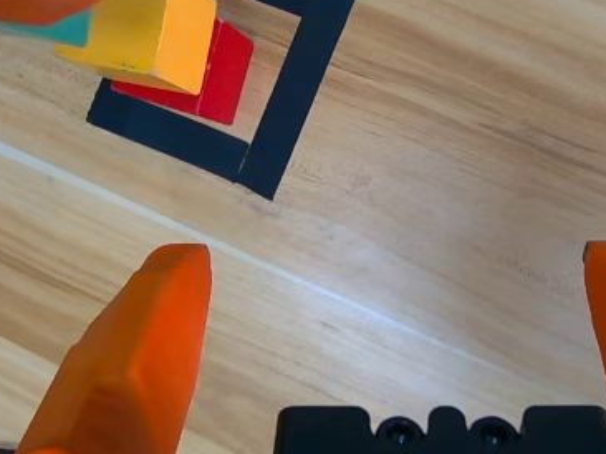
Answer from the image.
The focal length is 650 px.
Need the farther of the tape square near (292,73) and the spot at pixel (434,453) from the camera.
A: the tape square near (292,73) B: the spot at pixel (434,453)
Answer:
A
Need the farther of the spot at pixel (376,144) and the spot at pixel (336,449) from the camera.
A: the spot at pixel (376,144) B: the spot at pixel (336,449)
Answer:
A
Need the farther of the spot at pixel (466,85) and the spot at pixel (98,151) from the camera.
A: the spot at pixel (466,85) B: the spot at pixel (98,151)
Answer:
B
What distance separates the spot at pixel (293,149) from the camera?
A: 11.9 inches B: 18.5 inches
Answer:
A
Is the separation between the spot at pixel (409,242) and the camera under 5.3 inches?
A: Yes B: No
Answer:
B
